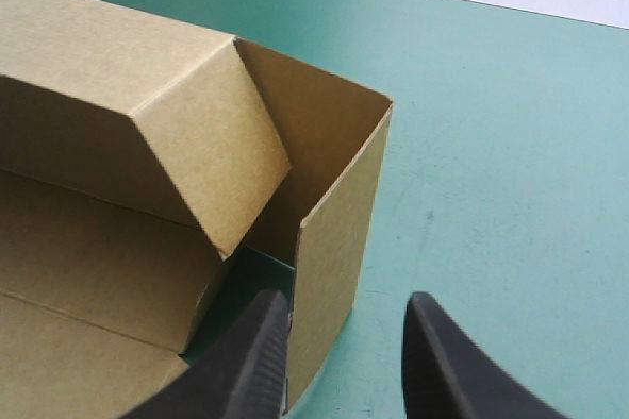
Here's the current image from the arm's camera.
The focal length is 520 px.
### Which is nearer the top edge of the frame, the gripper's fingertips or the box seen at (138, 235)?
The box seen at (138, 235) is closer to the top edge than the gripper's fingertips.

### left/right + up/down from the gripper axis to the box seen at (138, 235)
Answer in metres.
In the gripper's frame, pointing the fingers straight at the box seen at (138, 235) calls for a shift of 0.162 m left and 0.110 m down.

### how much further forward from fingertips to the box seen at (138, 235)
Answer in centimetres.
Approx. 27.8 cm.

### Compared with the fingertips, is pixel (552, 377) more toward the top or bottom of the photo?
Pixel (552, 377) is closer to the bottom edge than the fingertips.

